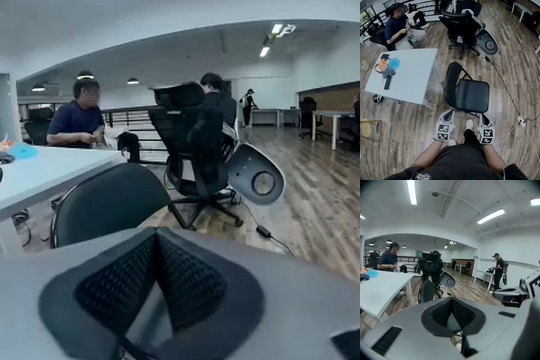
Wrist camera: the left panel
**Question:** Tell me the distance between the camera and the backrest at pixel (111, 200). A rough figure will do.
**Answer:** Roughly 47 cm from the viewpoint.

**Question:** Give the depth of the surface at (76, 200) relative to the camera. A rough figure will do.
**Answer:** 38 cm from the camera.

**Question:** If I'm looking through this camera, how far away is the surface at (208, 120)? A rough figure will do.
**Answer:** Roughly 102 cm.

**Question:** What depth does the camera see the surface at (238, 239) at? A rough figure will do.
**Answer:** Close to 138 cm.

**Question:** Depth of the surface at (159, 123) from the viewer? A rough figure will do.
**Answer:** Roughly 117 cm.

